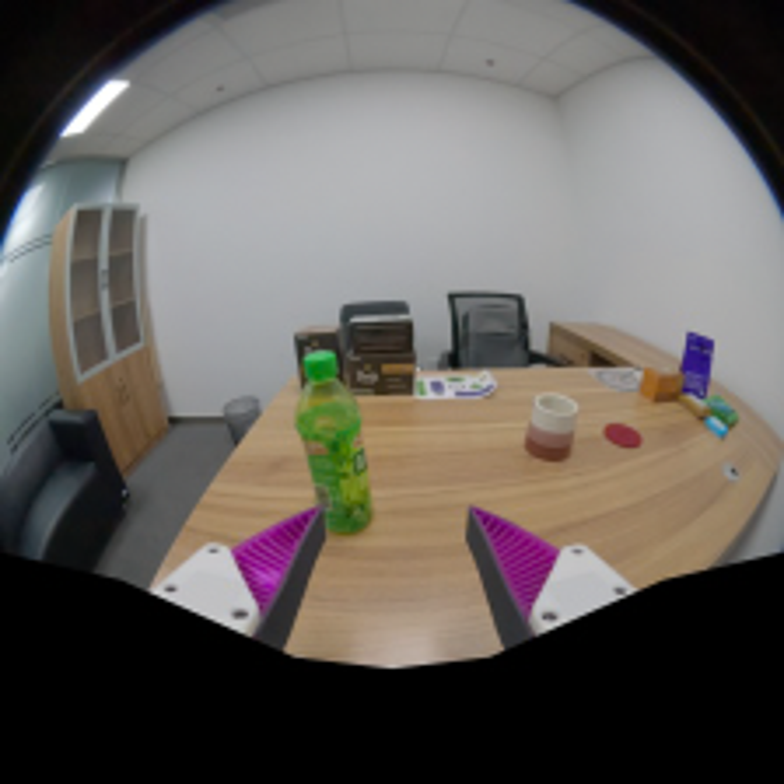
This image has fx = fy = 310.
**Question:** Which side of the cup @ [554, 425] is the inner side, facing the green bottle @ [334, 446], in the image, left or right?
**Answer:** left

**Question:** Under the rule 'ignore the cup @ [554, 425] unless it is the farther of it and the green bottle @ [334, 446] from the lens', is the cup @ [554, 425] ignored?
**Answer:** no

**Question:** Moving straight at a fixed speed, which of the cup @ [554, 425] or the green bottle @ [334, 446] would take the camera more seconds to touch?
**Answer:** the cup

